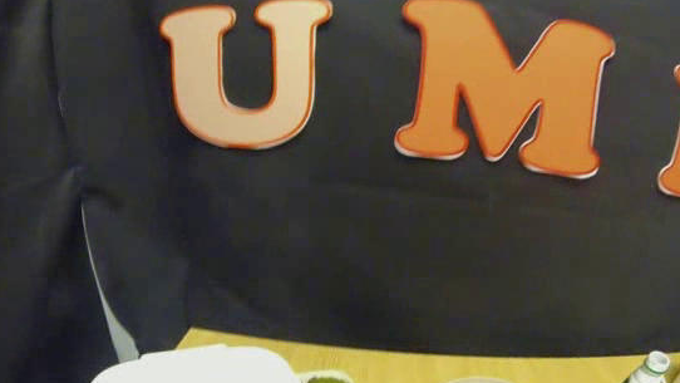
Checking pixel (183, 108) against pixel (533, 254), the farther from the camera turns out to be pixel (183, 108).
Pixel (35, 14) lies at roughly 62.8 centimetres from the camera.
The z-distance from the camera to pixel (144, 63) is 75.5 centimetres.
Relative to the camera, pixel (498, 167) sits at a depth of 61.8 centimetres.
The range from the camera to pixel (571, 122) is 56.6 centimetres.
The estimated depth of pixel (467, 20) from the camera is 56.7 centimetres.
